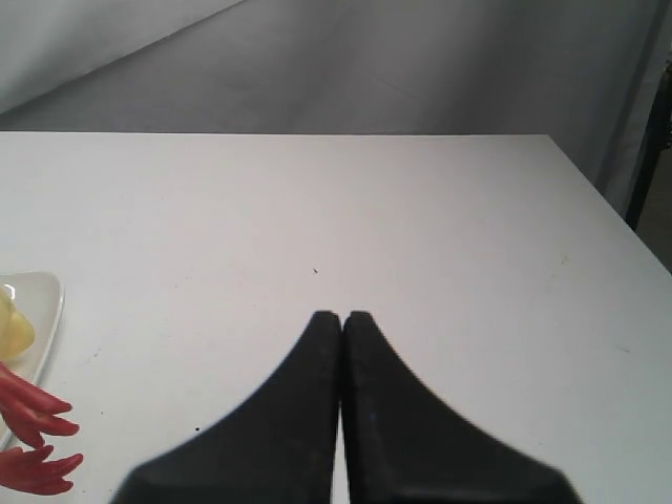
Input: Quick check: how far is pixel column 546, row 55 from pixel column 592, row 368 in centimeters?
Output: 57.9
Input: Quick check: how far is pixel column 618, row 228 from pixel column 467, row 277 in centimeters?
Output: 17.9
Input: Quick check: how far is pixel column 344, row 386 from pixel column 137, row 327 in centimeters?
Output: 31.6
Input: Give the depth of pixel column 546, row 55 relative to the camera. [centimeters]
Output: 78.6
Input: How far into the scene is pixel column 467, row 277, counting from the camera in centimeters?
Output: 43.3
